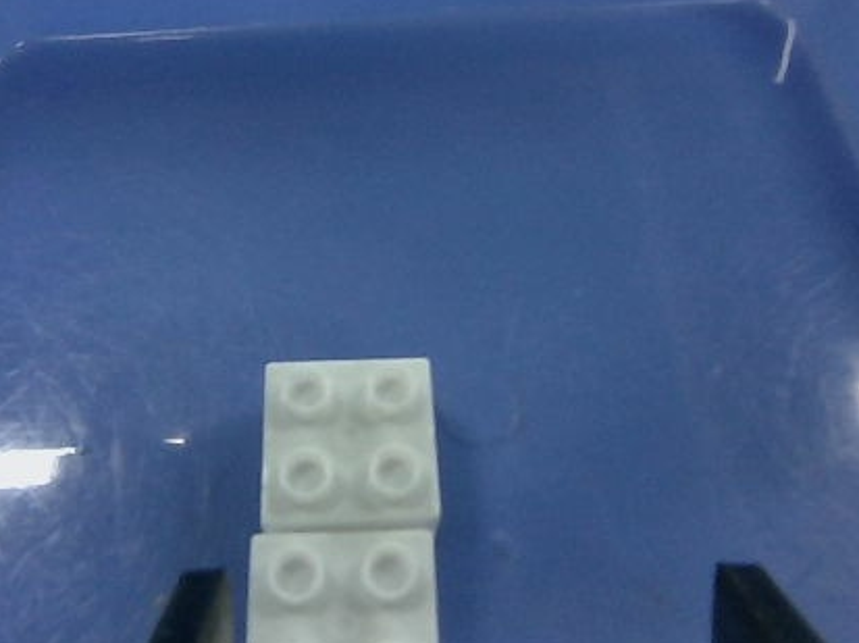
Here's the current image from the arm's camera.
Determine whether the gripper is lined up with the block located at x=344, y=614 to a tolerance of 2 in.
yes
